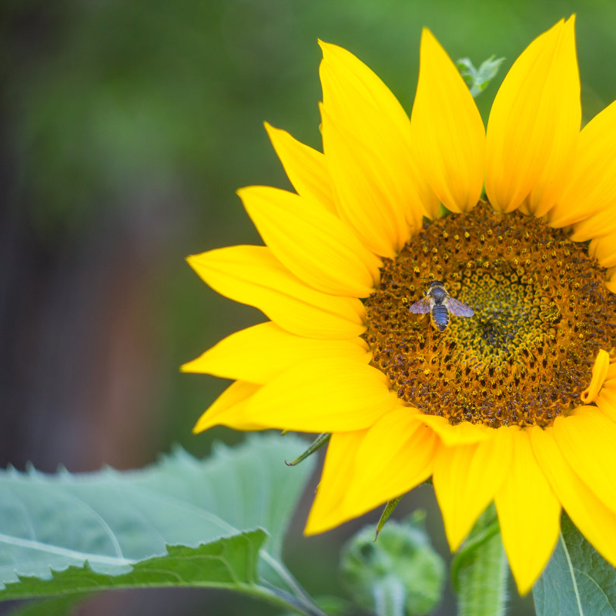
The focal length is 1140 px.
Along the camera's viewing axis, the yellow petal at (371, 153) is 10in out.
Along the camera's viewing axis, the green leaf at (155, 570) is 10in out.
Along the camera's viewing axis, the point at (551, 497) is 9in out.
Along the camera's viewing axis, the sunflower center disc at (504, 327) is 12in out.
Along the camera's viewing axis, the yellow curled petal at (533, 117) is 10in out.
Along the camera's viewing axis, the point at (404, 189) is 10in out.
